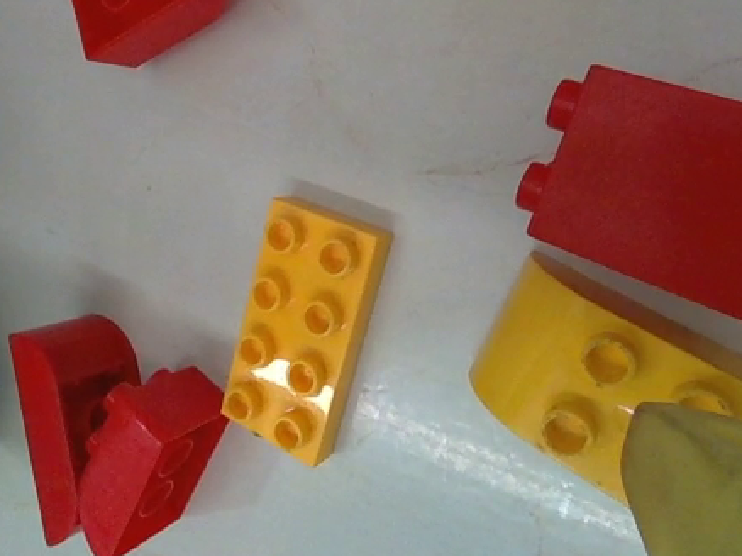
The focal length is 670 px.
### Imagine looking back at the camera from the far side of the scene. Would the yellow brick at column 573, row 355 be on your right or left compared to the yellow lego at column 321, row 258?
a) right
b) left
b)

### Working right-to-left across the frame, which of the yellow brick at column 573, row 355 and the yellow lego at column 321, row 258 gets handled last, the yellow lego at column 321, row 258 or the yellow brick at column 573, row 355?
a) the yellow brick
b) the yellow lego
b)

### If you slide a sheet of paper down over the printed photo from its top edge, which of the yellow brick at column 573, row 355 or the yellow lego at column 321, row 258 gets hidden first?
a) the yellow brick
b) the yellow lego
b)

